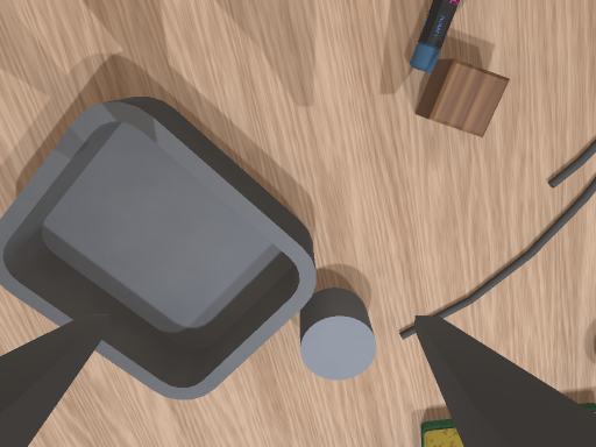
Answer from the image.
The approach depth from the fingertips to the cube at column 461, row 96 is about 7.1 cm.
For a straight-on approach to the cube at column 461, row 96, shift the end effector 7.5 cm to the right and 6.0 cm up.
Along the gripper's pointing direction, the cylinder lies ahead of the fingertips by 7.4 cm.
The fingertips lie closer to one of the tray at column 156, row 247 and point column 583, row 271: the tray.
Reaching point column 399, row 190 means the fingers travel 5.9 cm to the right, 1.6 cm up and 9.8 cm forward.
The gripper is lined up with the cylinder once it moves 2.8 cm to the right and 4.9 cm down.
